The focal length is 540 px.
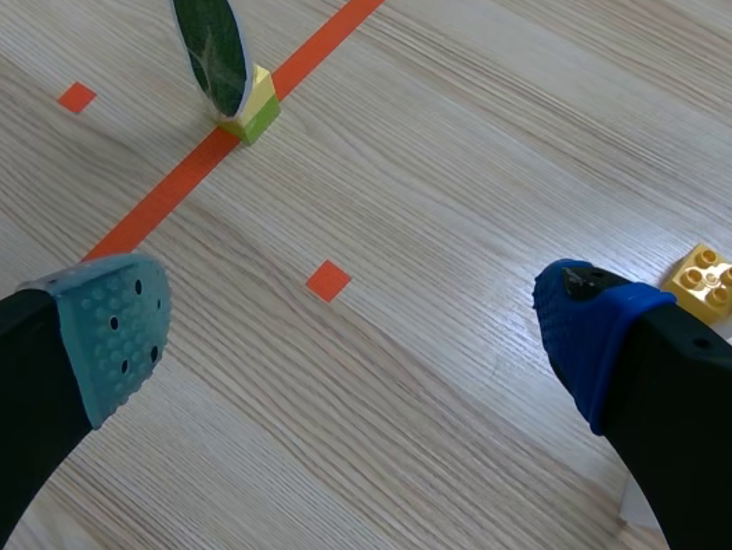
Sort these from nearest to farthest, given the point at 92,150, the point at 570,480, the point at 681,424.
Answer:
the point at 681,424, the point at 570,480, the point at 92,150

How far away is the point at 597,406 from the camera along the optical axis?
3.91 inches

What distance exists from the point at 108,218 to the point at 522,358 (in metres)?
0.260

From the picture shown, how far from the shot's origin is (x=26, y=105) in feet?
1.222

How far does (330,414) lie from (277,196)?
137 millimetres

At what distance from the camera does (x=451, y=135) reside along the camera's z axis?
35.0 cm

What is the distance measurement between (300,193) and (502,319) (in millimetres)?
145

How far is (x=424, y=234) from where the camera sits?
32.6 centimetres

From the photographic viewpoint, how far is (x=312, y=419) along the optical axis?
0.292 meters

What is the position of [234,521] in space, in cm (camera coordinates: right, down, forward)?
(-6.5, 12.3, 27.6)

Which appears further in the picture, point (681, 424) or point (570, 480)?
point (570, 480)

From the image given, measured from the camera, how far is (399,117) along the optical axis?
357mm

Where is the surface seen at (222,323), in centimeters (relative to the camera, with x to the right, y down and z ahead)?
(-8.1, 2.7, 31.3)

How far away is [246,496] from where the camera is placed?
28.0cm

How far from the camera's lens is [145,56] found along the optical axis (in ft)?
1.260

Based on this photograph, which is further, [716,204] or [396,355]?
[716,204]

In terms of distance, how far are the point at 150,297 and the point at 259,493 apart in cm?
19.6
